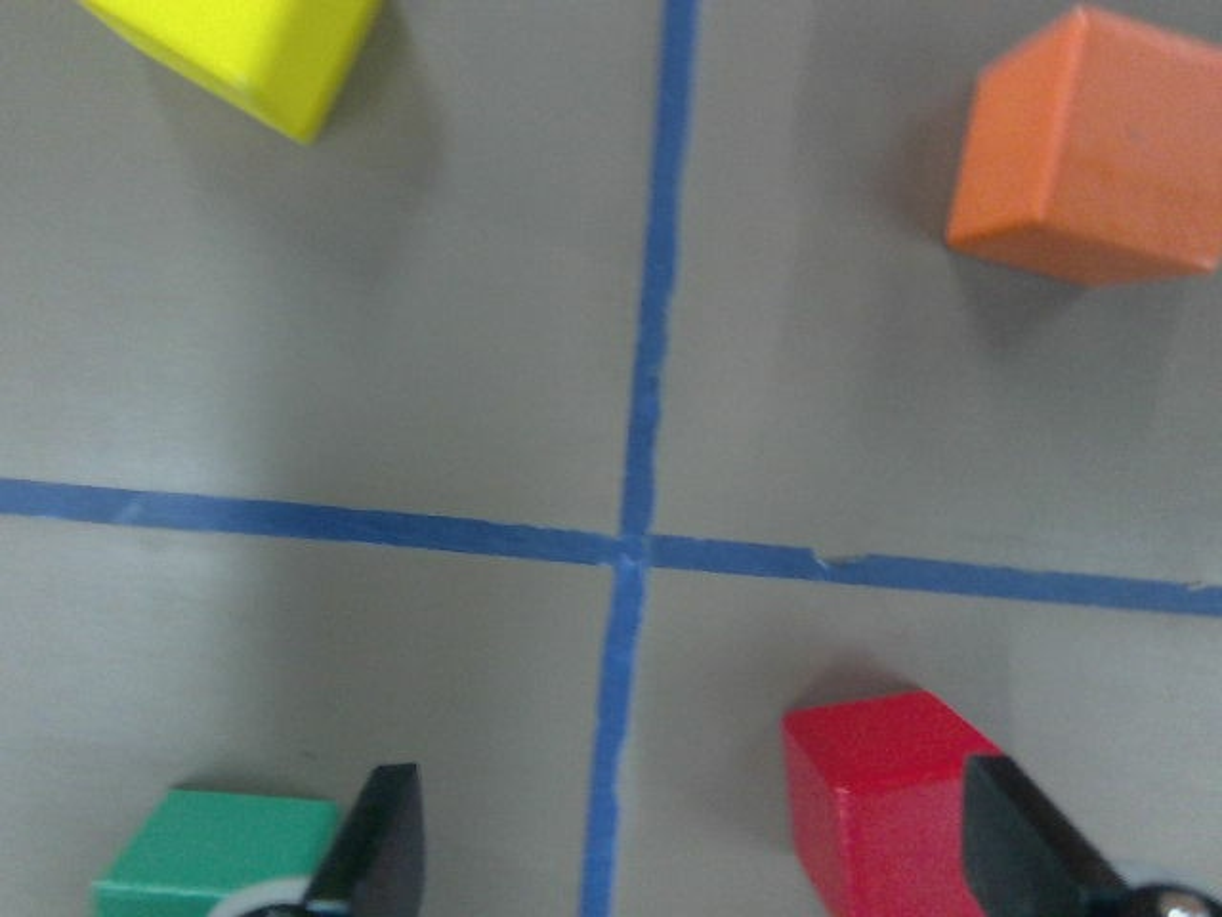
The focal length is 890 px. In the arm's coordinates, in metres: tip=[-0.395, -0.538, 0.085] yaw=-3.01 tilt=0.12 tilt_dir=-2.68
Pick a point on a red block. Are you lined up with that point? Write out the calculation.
Red block: pixel (875, 765)
Going straight down, the gripper lands at: (619, 629)
Gap right in the image ≈ 0.064 m
Gap up in the image ≈ -0.030 m
Image right, in the arm's axes = (cos(yaw), sin(yaw)) = (cos(-3.01), sin(-3.01)) = (-0.991, -0.131)
Image up, in the arm's axes = (-sin(yaw), cos(yaw)) = (0.131, -0.991)
Move = gap right × image right + gap up × image up = 0.064 × (-0.991, -0.131) + (-0.030) × (0.131, -0.991) = (-0.067, 0.021) m
New position = tip + move = (-0.395, -0.538) + (-0.067, 0.021) = (-0.462, -0.517) m
Distance to move = √((-0.067)² + 0.021²) = 0.070 m
Lined up (within 0.02 m)? 0.070 ≥ 0.02, so no
